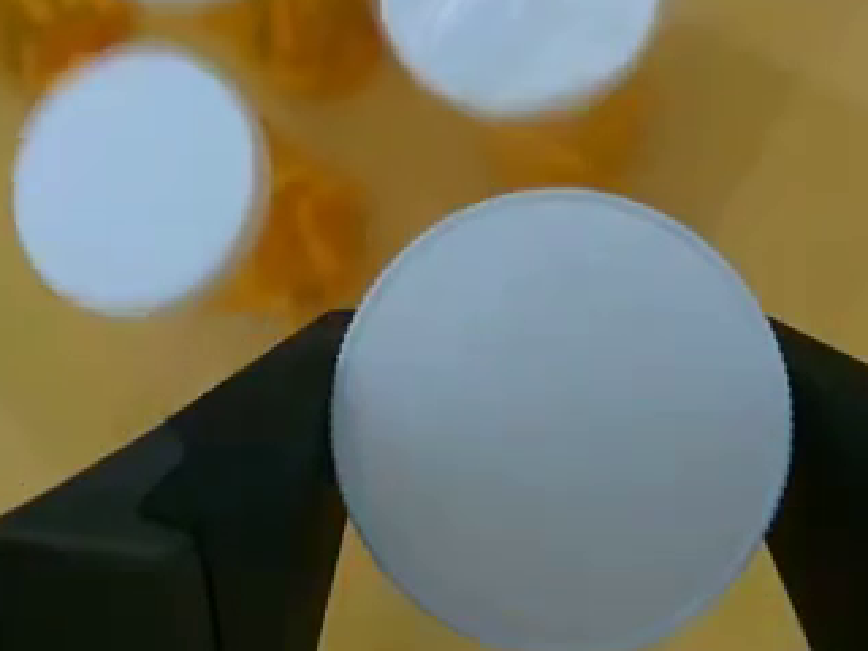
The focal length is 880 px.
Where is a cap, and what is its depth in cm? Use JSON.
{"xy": [562, 383], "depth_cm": 8.2}
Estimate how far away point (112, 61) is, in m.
0.151
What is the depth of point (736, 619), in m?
0.175
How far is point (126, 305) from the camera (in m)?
0.141
